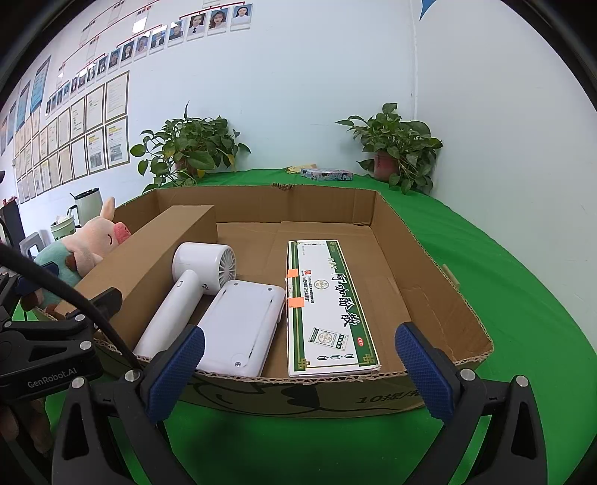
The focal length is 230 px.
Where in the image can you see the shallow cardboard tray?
(429, 268)

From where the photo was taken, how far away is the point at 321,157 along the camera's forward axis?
106.5cm

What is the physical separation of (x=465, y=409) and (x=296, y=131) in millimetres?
1174

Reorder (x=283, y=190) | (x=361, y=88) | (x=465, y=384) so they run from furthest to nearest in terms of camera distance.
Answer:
1. (x=361, y=88)
2. (x=283, y=190)
3. (x=465, y=384)

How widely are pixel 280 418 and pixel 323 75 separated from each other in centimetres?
121.1

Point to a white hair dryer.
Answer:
(186, 294)

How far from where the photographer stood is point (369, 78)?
2.650ft

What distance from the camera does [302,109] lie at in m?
0.945

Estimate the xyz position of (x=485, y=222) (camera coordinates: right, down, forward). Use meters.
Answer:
(0.562, -0.104, 0.517)

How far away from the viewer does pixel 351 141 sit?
1.001 metres

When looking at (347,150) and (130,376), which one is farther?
(347,150)

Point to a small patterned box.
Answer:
(326,174)

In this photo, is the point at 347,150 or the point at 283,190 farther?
the point at 347,150

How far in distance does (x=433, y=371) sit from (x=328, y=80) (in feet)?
3.872

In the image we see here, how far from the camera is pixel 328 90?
0.874m

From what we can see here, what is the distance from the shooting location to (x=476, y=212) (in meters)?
0.562

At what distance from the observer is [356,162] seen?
1.052 m

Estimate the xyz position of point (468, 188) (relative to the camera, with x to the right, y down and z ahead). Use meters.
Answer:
(0.568, -0.231, 0.594)

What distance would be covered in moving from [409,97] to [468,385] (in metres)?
1.228

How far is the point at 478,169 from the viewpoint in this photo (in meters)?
0.525

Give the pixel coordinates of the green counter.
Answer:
[523, 298]
